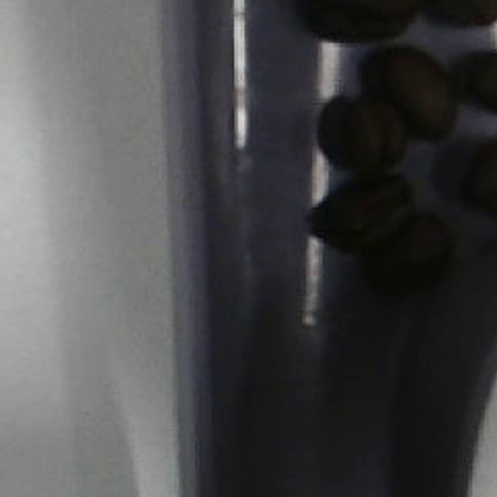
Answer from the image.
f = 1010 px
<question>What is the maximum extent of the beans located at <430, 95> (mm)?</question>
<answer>12 mm</answer>
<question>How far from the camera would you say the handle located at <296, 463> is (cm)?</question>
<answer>12.7 cm</answer>
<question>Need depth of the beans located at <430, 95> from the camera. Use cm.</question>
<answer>11.4 cm</answer>
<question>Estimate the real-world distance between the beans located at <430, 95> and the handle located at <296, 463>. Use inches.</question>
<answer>1.8 in</answer>
